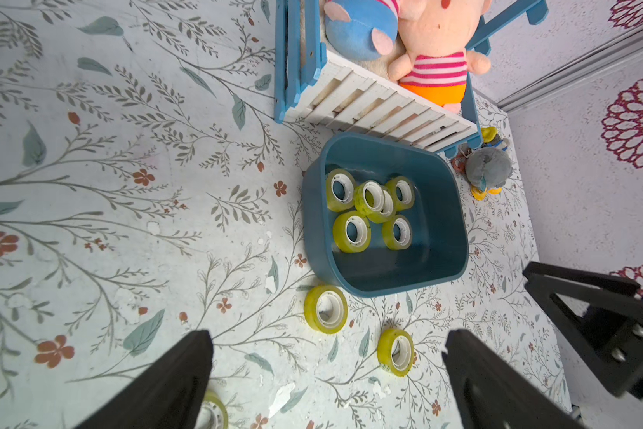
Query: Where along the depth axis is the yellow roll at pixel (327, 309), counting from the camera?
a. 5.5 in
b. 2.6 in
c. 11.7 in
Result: c
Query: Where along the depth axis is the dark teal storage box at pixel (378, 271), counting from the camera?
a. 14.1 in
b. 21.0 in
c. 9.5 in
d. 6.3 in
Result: a
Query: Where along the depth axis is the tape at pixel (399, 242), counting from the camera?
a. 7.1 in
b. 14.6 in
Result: b
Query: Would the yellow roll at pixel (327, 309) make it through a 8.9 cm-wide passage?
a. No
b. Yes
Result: b
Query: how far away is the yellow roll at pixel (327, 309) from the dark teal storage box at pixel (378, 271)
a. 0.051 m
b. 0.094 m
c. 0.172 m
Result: b
